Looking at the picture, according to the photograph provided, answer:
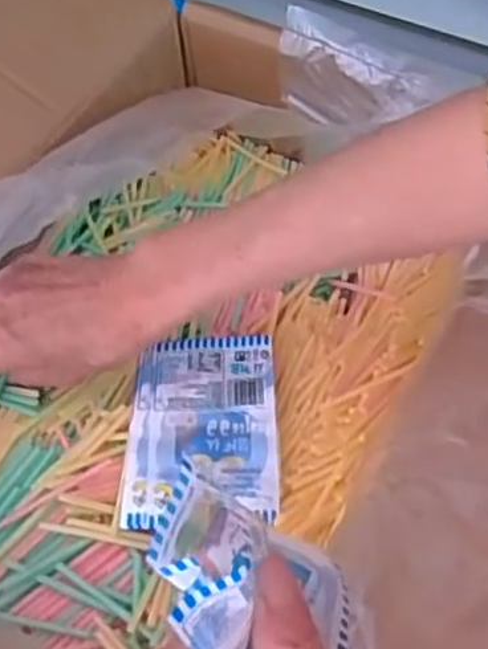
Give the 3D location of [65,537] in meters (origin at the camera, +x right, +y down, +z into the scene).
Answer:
(-0.089, 0.105, 0.408)

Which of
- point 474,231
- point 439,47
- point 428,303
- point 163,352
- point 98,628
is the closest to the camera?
point 474,231

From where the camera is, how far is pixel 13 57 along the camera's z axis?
0.475 meters

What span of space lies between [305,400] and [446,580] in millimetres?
134

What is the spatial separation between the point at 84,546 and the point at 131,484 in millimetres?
37

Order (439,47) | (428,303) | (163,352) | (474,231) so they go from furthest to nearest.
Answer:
(439,47), (428,303), (163,352), (474,231)

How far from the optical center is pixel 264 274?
0.370 meters

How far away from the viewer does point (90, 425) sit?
44.4 centimetres

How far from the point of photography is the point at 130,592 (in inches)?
15.95

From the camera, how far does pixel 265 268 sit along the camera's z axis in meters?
0.368

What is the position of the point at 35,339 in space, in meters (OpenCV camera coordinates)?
(-0.103, 0.007, 0.393)

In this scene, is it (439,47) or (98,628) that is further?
(439,47)

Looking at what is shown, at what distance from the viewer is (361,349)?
460 mm

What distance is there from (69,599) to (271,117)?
29.4 cm

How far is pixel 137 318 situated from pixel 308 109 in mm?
233

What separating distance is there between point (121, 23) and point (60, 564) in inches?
13.45

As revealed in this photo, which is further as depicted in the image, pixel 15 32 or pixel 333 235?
pixel 15 32

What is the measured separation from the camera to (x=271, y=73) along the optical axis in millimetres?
533

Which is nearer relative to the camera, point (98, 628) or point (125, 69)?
point (98, 628)

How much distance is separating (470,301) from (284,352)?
4.65 inches

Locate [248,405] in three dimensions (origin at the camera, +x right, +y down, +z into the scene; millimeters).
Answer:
(3, 43, 429)

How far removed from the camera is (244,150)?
60.8 centimetres

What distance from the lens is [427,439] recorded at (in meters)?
0.366
